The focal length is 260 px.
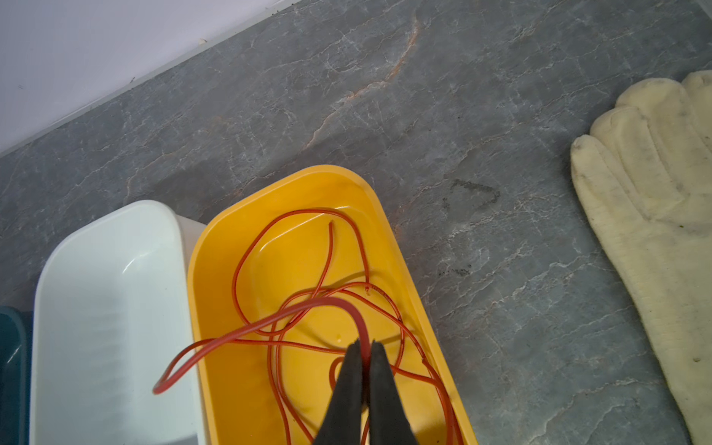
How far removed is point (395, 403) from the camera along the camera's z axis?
68 mm

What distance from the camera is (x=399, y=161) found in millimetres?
248

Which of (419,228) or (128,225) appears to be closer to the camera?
(419,228)

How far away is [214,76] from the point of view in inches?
13.03

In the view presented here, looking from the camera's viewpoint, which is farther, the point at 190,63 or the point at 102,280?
the point at 190,63

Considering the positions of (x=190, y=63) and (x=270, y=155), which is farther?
(x=190, y=63)

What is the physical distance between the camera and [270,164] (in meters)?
0.286

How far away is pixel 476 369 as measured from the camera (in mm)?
204

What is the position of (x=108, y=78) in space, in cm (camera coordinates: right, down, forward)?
(-36.5, -19.9, 38.1)

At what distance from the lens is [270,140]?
29.1 centimetres

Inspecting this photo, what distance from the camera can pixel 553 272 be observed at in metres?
0.202

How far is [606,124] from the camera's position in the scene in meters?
0.195

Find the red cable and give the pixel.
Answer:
[251, 328]

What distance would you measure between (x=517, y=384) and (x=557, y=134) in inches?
7.72

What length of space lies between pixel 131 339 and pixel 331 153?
0.940 ft

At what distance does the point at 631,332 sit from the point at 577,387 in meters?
0.054

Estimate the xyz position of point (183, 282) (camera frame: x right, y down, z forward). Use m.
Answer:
(-0.136, 0.044, 0.208)

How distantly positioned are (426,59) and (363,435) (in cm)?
32.0
